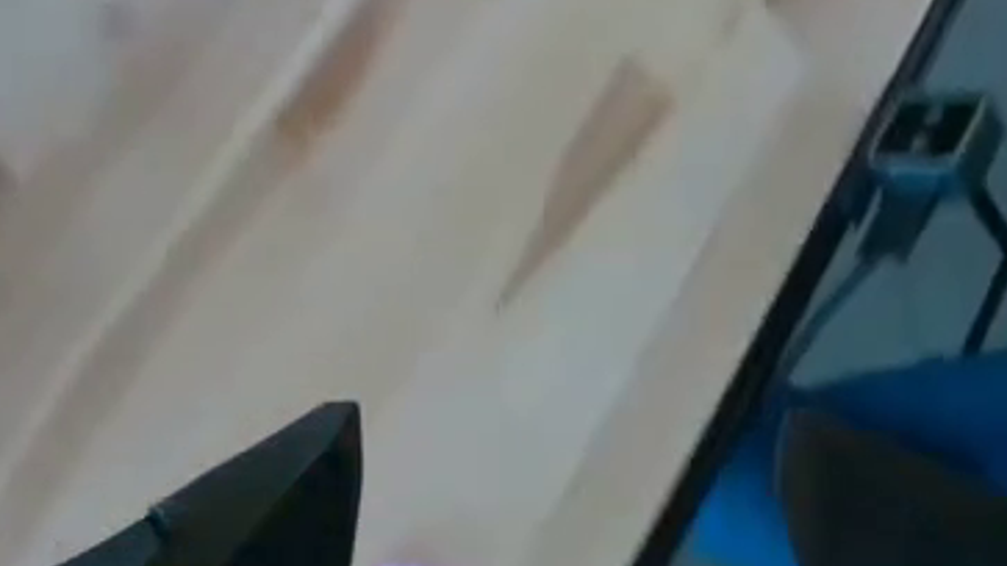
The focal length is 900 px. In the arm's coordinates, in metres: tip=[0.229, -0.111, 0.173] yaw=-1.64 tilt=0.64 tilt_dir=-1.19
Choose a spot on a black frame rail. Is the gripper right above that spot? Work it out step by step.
Black frame rail: at (822, 245)
Going straight down, the gripper lands at: (178, 310)
Error right in the picture ~ 0.296 m
Error up in the picture ~ 0.014 m
Picture right, in the arm's axes = (cos(yaw), sin(yaw)) = (cos(-1.64), sin(-1.64)) = (-0.069, -0.998)
Picture up, in the arm's axes = (-sin(yaw), cos(yaw)) = (0.998, -0.069)
Move = error right * picture right + error up * picture up = 0.296 * (-0.069, -0.998) + 0.014 * (0.998, -0.069) = (-0.006, -0.296) m
Target = tip + move = (0.229, -0.111) + (-0.006, -0.296) = (0.223, -0.407) m
Length of the move = sqrt((-0.006)**2 + (-0.296)**2) = 0.296 m
Lined up (within 0.02 m)? 0.296 >= 0.02, so no
